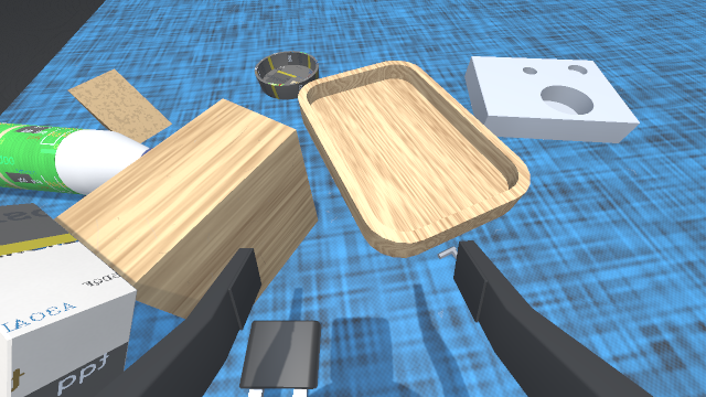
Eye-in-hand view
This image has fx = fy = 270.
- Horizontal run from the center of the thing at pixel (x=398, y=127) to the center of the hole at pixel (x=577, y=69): 0.202 meters
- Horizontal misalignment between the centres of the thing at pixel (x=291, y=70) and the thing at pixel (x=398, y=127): 0.151 meters
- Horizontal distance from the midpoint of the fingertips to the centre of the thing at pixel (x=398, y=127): 0.145 meters
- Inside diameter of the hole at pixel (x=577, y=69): 0.017 meters
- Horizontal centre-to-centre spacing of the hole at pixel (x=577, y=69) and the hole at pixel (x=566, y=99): 0.057 meters
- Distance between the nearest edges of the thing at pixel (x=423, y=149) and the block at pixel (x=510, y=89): 0.012 meters
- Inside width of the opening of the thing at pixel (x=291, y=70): 0.063 meters
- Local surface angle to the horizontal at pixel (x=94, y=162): 41°
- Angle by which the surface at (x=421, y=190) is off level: 0°
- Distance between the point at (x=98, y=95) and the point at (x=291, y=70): 0.181 meters
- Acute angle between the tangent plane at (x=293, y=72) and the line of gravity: 90°
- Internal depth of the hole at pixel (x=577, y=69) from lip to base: 0.005 meters
